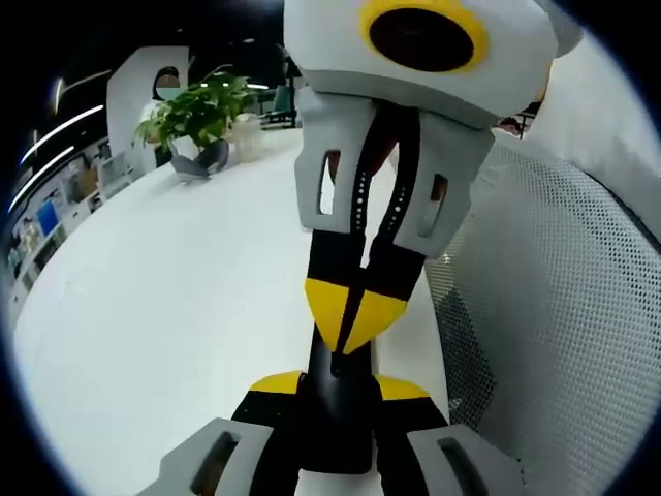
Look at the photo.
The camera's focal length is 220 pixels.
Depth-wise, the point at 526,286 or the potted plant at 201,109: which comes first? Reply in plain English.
Between the point at 526,286 and the potted plant at 201,109, the one more in the foreground is the point at 526,286.
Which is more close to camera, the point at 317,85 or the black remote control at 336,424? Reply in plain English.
Comparing how far the point at 317,85 and the black remote control at 336,424 are from the camera, the nearer is the point at 317,85.
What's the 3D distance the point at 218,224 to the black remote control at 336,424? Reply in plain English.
Straight-line distance, the point at 218,224 to the black remote control at 336,424: 0.28 m.
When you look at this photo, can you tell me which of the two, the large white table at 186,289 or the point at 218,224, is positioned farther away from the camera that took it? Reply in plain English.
Given the large white table at 186,289 and the point at 218,224, the farther one from the lens is the point at 218,224.
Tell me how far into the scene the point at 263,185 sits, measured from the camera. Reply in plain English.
Measured from the camera, the point at 263,185 is 0.37 m away.
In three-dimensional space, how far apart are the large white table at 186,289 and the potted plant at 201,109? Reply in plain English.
Measured in 3D, the distance from the large white table at 186,289 to the potted plant at 201,109 is 0.51 m.
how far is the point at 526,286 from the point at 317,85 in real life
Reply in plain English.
Straight-line distance, the point at 317,85 to the point at 526,286: 0.22 m.
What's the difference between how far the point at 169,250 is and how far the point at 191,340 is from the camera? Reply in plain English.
Relative to the camera, the point at 169,250 is deeper than the point at 191,340 by 0.08 m.
